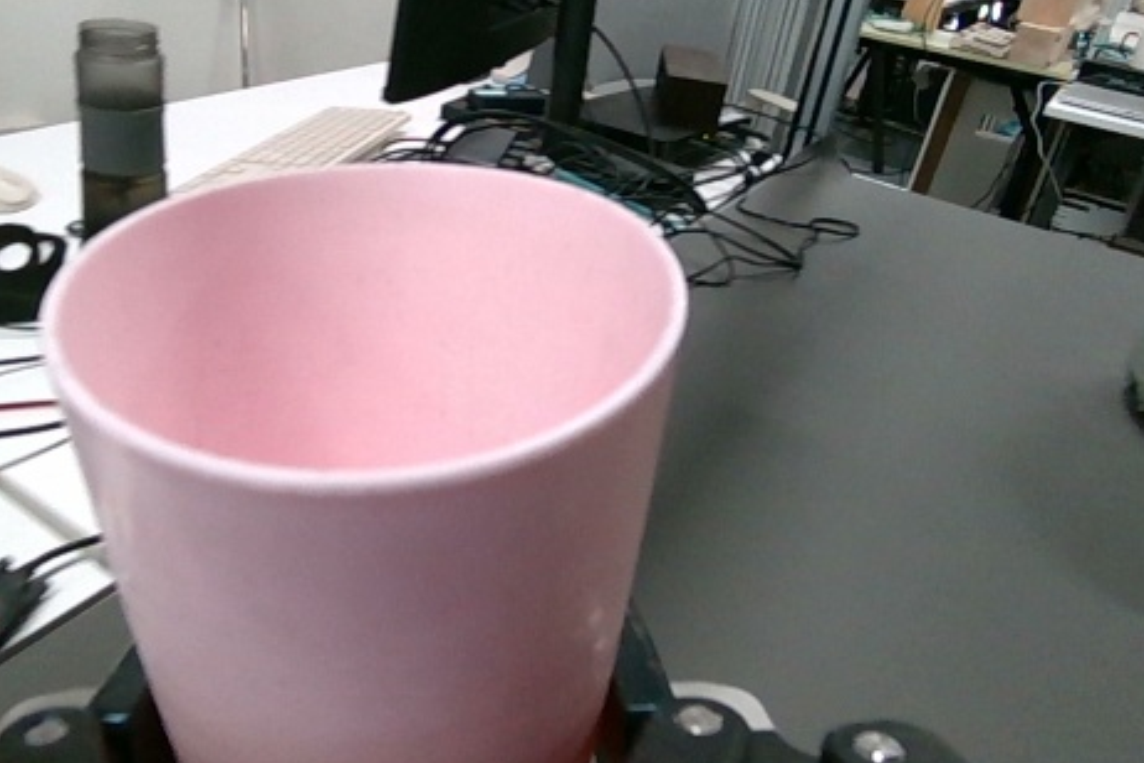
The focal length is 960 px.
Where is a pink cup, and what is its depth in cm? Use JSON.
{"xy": [365, 397], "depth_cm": 15.1}
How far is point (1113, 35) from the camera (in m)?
2.469
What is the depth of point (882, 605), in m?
0.564
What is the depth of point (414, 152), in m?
1.136
